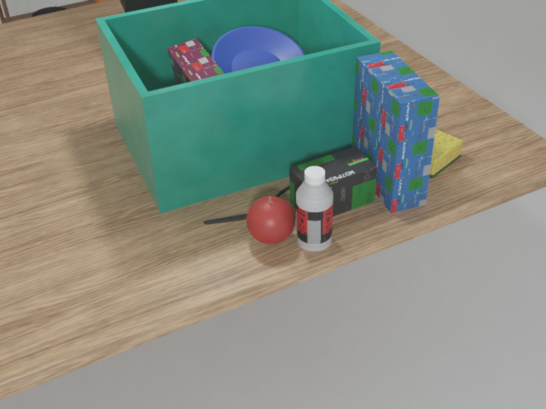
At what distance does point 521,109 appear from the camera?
2624 millimetres

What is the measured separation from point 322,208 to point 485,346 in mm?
904

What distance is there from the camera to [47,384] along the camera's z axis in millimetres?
1737

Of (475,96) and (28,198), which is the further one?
(475,96)

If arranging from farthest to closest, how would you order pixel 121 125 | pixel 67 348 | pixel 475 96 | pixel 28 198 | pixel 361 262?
pixel 361 262 → pixel 475 96 → pixel 121 125 → pixel 28 198 → pixel 67 348

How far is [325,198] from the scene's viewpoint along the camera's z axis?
1078 millimetres

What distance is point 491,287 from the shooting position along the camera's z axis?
6.381 ft

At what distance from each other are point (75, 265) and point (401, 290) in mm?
1050

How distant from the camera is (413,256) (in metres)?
2.045

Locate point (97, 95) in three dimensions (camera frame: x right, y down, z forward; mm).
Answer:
(-362, -226, 1521)

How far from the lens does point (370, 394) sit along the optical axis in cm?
169.0

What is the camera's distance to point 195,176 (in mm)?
1200

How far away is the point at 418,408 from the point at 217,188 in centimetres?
77.1

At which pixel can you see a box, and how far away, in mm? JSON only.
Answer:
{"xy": [343, 179], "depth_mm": 1158}

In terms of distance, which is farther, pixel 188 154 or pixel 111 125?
pixel 111 125

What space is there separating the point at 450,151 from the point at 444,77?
0.321 m

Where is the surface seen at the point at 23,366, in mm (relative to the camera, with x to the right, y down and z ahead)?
(-330, 215, 973)

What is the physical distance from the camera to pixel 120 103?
4.230ft
